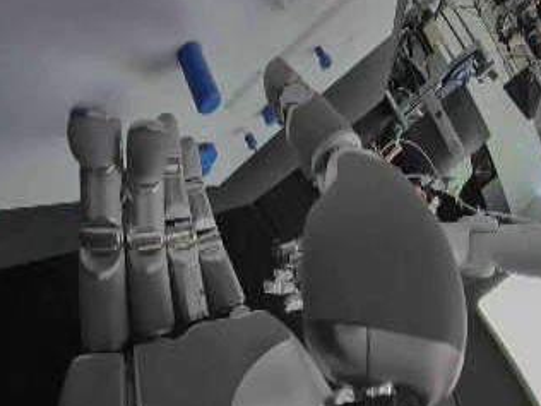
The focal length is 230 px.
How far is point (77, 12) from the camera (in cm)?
8.9
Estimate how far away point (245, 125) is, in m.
0.308
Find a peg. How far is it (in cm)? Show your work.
Position in the image: (199, 77)
Opposite edges: (184, 43), (213, 112)
Size in pixels = √((213 − 184)² + (112 − 43)²) = 75 px
Physical size ≈ 4.6 cm
Depth = focal length × physical size / size in pixels = 230 × 4.6 / 75 = 14.1 cm
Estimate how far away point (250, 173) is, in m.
0.544
